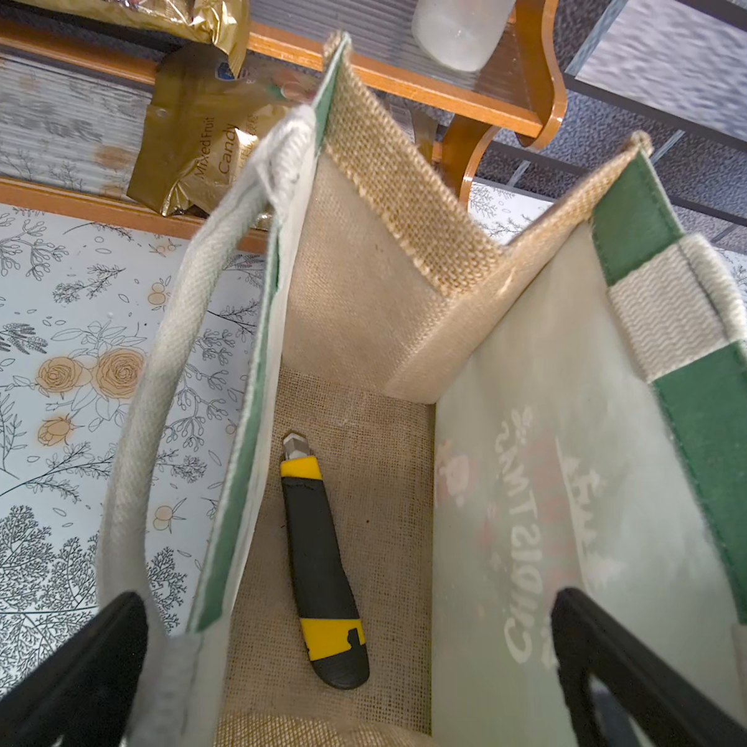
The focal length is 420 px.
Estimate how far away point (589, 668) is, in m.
0.080
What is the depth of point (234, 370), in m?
0.339
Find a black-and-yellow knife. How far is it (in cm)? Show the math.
Position in the image: (331, 624)
Edges: (291, 568), (339, 556)
Span in pixels = √((339 - 291)² + (568 - 556)²) = 49 px
Actual span ≈ 3.3 cm
Distance = focal length × actual span / span in pixels = 420 × 3.3 / 49 = 28.3 cm
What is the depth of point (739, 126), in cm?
49.2
